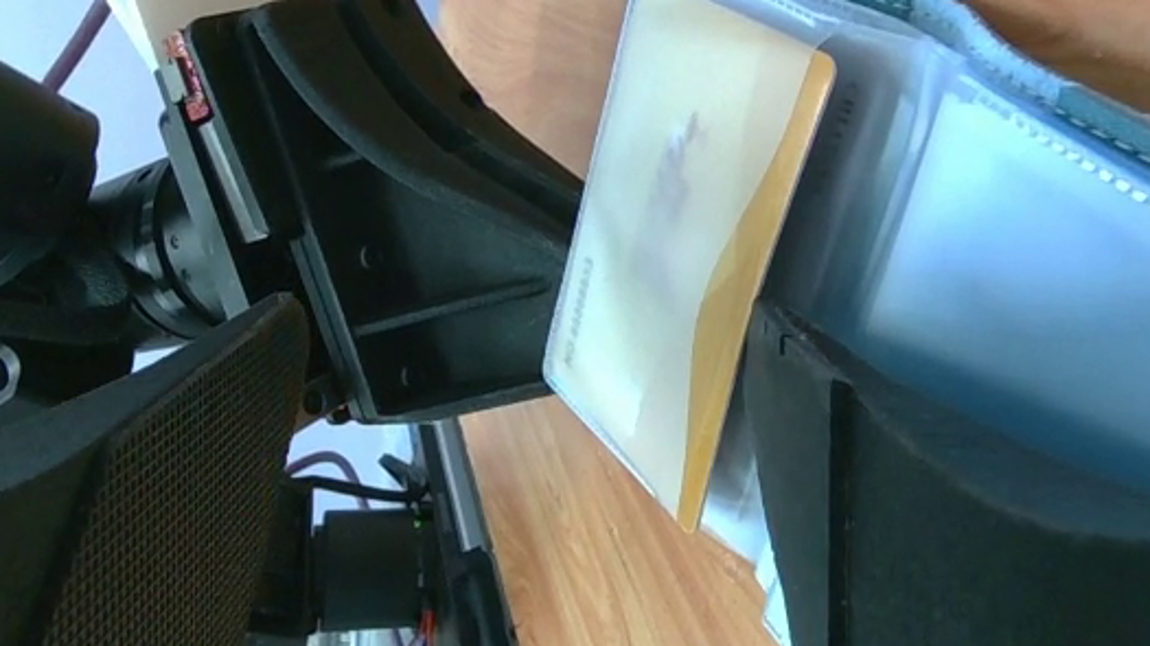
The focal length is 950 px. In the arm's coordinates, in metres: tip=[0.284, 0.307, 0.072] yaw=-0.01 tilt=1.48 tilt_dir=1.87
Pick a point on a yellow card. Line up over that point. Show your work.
Yellow card: at (693, 224)
Where the gripper would land: (675, 331)
Offset right in the image ~ 0.012 m
Offset up in the image ~ 0.015 m
Image right, in the arm's axes = (cos(yaw), sin(yaw)) = (cos(-0.01), sin(-0.01)) = (1.000, -0.010)
Image up, in the arm's axes = (-sin(yaw), cos(yaw)) = (0.010, 1.000)
Move = offset right * image right + offset up * image up = 0.012 * (1.000, -0.010) + 0.015 * (0.010, 1.000) = (0.012, 0.015) m
New position = tip + move = (0.284, 0.307) + (0.012, 0.015) = (0.296, 0.322) m
Distance to move = sqrt(0.012**2 + 0.015**2) = 0.019 m
Lined up already (within 0.02 m)? 0.019 < 0.02, so yes
